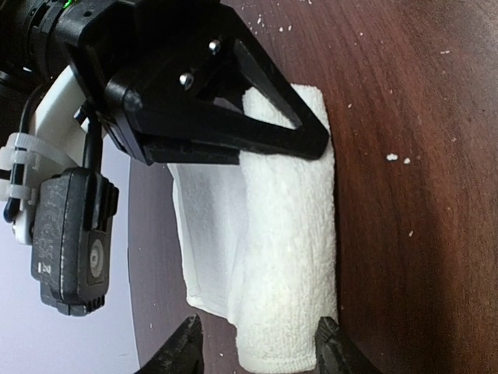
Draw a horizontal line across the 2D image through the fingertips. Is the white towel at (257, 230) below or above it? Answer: above
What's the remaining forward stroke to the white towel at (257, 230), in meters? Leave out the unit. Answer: 0.025
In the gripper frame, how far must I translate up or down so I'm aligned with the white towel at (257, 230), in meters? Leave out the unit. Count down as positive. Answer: -0.032
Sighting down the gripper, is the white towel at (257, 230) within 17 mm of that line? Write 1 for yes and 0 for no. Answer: 0
